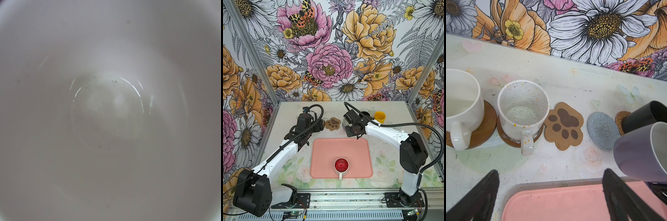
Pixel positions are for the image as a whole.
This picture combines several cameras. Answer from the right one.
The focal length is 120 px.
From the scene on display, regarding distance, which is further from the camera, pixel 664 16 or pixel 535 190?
pixel 664 16

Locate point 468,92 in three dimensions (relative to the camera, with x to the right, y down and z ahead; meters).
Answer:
(-0.164, -0.032, 0.224)

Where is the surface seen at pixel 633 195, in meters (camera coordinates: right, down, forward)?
(0.041, 0.043, 0.070)

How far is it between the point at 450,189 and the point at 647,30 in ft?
2.180

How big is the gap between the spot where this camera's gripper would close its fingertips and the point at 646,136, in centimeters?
18.0

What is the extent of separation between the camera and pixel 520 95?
0.852 feet

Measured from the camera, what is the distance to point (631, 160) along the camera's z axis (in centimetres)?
21.9

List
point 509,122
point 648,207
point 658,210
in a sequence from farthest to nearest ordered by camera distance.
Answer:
point 658,210
point 509,122
point 648,207

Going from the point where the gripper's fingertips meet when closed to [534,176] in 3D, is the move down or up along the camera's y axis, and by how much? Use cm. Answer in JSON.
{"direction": "down", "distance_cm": 8.1}

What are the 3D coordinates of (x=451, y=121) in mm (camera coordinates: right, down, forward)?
(-142, 14, 163)

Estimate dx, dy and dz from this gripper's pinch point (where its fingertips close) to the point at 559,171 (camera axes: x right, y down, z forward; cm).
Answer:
(1.0, 8.1, 18.9)

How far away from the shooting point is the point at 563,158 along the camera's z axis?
11.83 inches

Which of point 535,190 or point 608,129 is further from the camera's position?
point 608,129

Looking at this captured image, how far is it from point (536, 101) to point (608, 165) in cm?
24.3

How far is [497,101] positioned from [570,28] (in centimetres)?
34.3

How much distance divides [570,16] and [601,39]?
0.141 meters

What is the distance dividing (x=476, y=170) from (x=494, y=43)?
37.7 cm

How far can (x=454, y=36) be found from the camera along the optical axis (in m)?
0.355

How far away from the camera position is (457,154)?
23.6cm

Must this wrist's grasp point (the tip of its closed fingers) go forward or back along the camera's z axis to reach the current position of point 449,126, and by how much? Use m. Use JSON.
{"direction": "forward", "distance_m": 0.073}

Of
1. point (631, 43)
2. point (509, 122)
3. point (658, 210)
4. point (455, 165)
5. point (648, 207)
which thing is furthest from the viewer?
point (631, 43)

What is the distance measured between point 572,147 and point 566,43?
338 mm

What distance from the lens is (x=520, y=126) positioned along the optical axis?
0.192 metres

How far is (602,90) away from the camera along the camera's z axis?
45.4 cm

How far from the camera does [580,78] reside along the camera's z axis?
44.7 centimetres

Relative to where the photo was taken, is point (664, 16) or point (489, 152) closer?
point (489, 152)

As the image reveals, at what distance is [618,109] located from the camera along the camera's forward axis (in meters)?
0.437
